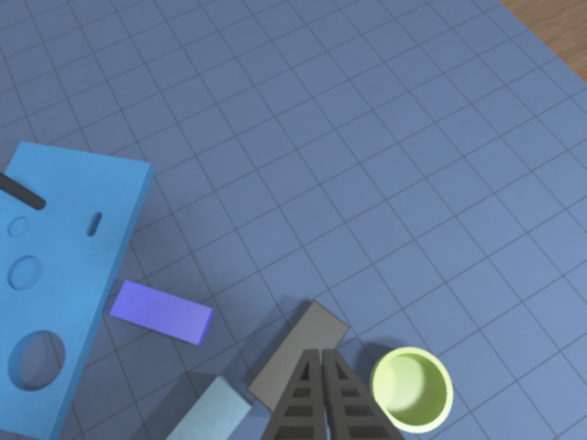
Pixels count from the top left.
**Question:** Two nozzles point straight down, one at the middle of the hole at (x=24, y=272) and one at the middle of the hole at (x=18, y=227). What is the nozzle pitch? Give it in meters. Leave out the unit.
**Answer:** 0.04

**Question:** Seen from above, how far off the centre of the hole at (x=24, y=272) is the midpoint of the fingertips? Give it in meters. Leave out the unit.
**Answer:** 0.22

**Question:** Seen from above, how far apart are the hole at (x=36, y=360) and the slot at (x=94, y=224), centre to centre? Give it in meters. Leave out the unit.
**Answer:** 0.10

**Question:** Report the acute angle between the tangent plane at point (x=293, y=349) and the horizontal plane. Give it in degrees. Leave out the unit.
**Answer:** 0

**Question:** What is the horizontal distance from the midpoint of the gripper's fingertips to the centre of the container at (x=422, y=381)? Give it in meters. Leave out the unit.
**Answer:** 0.06

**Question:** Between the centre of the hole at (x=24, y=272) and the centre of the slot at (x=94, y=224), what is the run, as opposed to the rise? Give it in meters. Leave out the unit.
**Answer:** 0.06

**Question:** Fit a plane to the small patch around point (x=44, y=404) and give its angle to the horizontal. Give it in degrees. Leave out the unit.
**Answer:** 0

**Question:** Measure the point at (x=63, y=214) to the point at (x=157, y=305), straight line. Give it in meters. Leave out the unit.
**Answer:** 0.11

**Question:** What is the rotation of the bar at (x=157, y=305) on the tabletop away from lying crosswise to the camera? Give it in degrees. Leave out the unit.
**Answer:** 18

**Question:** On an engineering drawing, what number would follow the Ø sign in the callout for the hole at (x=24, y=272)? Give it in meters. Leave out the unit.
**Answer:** 0.03

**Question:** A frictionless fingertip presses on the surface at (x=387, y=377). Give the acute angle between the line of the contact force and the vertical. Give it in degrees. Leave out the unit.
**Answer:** 0

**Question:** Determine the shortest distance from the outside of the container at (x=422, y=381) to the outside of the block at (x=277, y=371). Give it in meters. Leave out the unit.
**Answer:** 0.03

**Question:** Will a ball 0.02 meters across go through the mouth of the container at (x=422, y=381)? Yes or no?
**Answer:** yes

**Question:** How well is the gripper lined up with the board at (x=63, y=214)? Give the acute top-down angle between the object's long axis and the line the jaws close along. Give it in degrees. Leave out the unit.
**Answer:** 78

